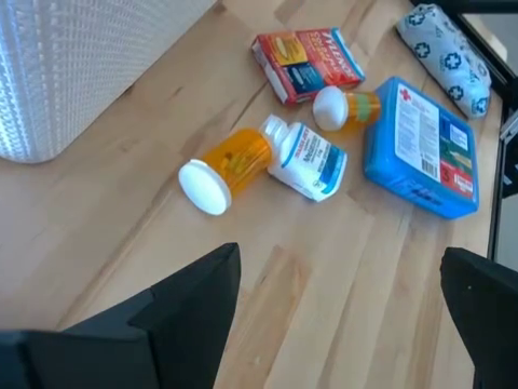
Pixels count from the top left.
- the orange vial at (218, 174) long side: 3 inches
